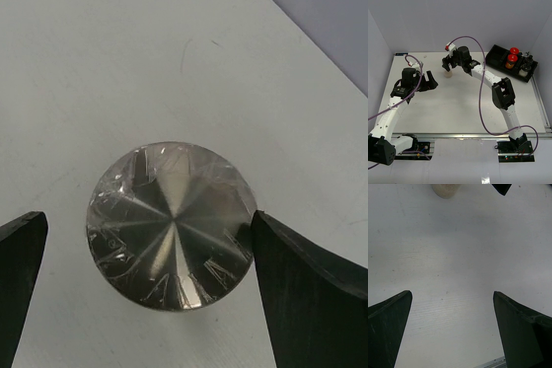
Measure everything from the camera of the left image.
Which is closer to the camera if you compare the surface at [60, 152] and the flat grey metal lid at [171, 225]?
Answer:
the flat grey metal lid at [171, 225]
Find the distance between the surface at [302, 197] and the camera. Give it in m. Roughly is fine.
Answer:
0.32 m
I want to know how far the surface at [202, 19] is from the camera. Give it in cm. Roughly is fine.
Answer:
38 cm
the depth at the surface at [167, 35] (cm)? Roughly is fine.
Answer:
37 cm
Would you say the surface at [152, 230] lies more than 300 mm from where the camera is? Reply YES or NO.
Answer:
NO
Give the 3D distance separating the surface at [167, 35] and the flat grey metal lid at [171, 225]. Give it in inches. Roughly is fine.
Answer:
11 in
